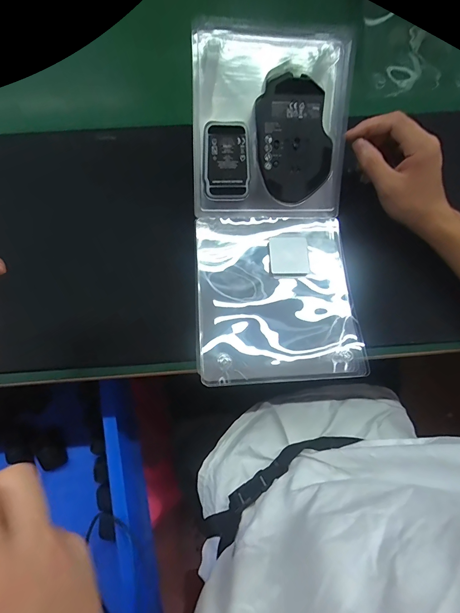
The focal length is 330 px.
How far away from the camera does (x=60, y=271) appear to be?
376 millimetres

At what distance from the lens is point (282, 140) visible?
12.77 inches

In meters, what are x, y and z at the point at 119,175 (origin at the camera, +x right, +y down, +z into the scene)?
(-0.135, -0.160, 0.398)

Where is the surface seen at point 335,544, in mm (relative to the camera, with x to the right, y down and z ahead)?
(78, 176, 241)

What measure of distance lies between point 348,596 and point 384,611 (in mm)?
23

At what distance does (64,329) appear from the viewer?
375 mm

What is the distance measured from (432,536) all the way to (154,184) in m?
0.411

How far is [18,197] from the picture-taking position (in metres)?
0.386

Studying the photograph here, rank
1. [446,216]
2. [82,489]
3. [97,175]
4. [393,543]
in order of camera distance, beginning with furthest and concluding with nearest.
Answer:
[82,489], [97,175], [446,216], [393,543]

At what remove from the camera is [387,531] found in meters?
0.242

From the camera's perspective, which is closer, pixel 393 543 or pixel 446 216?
pixel 393 543

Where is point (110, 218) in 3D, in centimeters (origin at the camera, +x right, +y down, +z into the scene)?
(-14.3, -10.5, 38.7)

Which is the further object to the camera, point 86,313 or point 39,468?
point 39,468

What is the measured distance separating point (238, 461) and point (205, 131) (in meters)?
0.413

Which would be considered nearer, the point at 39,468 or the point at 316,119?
the point at 316,119

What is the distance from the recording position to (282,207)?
0.342 m

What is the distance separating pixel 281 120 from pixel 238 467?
0.429 metres

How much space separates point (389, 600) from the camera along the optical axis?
18.6cm

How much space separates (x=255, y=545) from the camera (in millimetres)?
308

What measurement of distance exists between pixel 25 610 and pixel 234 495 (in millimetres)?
322

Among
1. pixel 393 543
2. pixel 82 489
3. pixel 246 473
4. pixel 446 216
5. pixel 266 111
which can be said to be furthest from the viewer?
pixel 82 489

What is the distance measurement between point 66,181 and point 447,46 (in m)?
0.632

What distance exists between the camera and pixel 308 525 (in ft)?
0.904
